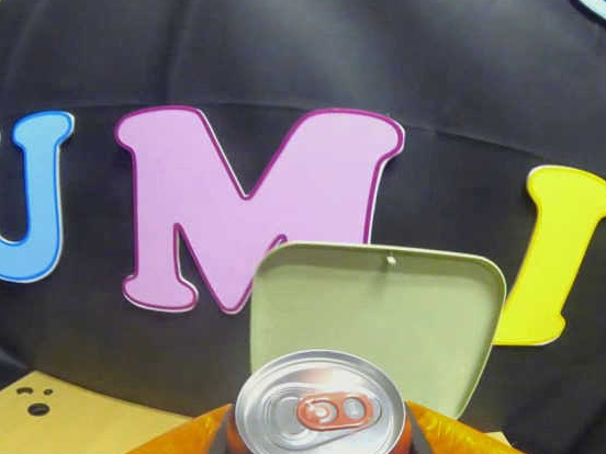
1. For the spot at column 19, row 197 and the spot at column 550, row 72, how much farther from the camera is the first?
roughly 8.1 cm
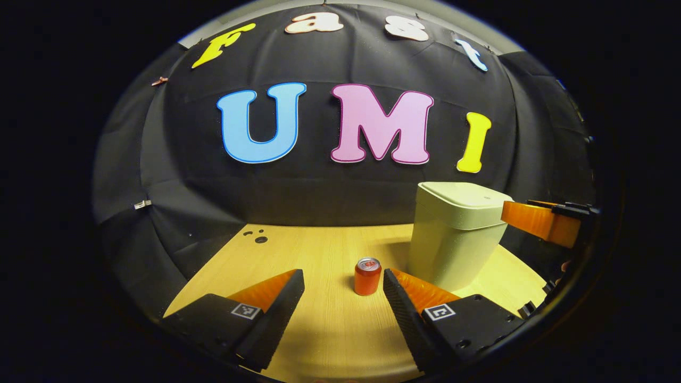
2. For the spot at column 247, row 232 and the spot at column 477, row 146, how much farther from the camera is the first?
roughly 15.1 cm
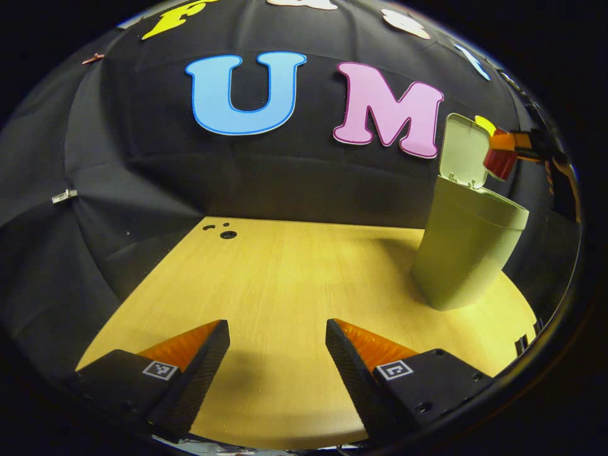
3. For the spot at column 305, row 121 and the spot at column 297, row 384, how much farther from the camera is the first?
roughly 27.5 cm
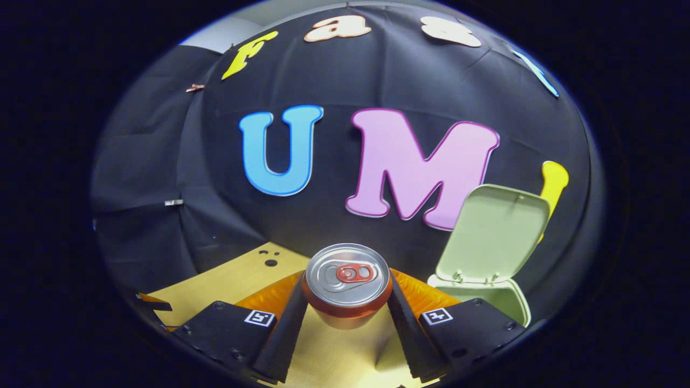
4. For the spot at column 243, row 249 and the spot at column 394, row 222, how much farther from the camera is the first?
roughly 30.4 cm
